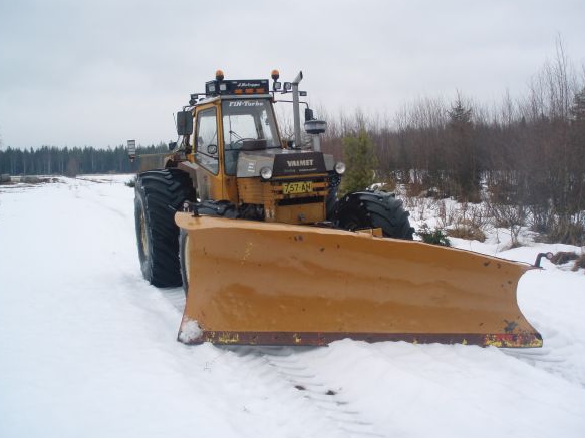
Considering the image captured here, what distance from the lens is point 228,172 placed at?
5.75 m

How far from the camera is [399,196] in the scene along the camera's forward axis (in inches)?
640

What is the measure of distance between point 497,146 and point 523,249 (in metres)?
5.25

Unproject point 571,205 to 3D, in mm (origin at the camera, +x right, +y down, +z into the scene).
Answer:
(4923, -230, 9159)

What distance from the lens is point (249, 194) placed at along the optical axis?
549 centimetres

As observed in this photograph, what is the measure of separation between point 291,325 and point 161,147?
121ft

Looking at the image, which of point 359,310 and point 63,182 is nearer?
point 359,310

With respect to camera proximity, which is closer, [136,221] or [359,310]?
[359,310]

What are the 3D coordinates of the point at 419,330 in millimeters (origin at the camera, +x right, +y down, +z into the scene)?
(1015, 887, 4123)

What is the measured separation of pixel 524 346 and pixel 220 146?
3.62 meters

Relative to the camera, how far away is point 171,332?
4671 mm

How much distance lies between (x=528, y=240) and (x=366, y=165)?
574 cm

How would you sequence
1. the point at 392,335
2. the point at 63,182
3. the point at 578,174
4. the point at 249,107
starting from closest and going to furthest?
1. the point at 392,335
2. the point at 249,107
3. the point at 578,174
4. the point at 63,182

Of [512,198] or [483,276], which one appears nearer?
[483,276]

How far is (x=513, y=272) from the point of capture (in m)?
4.25

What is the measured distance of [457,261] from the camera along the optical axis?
13.8 feet

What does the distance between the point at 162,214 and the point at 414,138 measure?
13291mm

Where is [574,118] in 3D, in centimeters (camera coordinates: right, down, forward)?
(531, -189, 977)

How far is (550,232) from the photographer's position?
938 centimetres

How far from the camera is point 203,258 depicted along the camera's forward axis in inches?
167

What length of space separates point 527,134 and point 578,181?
5.33 feet

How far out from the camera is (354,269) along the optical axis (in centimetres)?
412

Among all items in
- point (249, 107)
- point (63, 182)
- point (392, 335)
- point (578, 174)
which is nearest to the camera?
point (392, 335)
